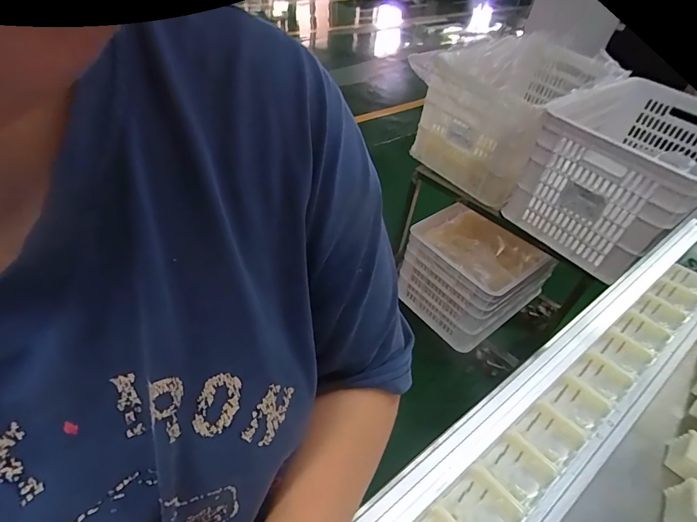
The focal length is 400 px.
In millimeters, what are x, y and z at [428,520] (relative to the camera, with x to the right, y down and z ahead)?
(62, 202, 312)

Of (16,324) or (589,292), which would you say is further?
(589,292)

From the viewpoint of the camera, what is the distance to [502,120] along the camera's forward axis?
3.450ft

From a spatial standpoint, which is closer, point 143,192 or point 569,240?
point 143,192

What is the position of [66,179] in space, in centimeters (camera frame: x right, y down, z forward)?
(-10.9, -3.2, 15.6)

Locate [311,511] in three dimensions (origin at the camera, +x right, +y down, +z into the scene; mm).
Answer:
(-26, 172, 275)

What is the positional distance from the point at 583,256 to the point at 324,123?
1055 mm

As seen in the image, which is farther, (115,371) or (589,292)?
(589,292)

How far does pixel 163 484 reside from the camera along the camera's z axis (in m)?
0.189

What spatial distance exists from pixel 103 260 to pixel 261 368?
0.091m

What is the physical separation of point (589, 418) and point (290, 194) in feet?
1.227

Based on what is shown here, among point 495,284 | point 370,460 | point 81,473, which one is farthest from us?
point 495,284

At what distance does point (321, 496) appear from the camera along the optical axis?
280 millimetres

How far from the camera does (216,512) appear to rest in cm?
22.8

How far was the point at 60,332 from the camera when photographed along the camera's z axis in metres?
0.166

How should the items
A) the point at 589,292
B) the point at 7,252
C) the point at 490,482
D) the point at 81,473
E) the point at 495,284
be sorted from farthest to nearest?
1. the point at 495,284
2. the point at 589,292
3. the point at 490,482
4. the point at 81,473
5. the point at 7,252

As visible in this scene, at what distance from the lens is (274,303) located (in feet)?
0.693

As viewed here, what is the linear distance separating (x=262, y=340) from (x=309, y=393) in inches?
2.45

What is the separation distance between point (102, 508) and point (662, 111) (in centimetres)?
175.7

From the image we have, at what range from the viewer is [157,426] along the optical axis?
18.1 centimetres

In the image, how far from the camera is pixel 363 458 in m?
0.298

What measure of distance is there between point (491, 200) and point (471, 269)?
0.745 ft

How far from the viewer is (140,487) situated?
194 millimetres
